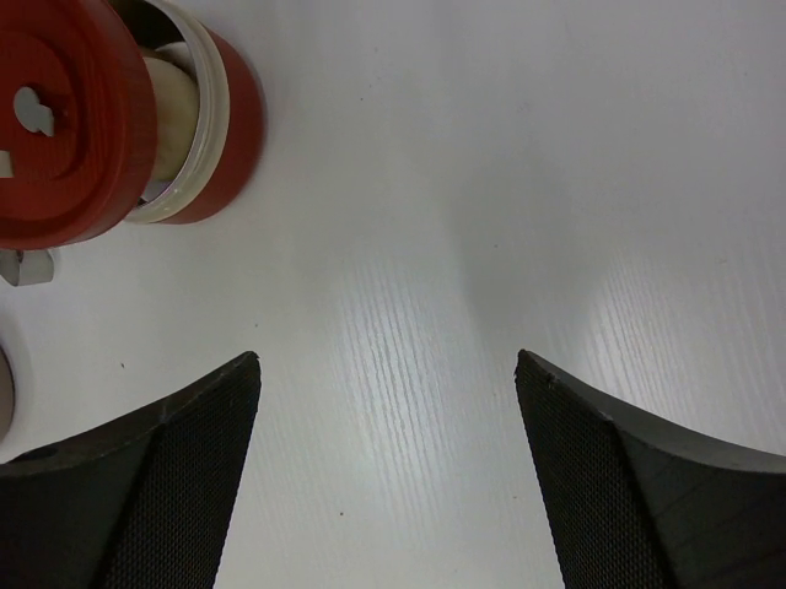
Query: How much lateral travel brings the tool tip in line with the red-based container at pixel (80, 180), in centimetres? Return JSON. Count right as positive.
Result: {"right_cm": -12.0}
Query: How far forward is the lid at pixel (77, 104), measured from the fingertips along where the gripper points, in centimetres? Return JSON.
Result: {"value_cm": 9.0}
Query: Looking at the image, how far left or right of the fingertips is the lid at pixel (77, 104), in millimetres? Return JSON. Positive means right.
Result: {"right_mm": -115}
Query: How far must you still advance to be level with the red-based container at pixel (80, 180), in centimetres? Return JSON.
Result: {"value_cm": 7.6}
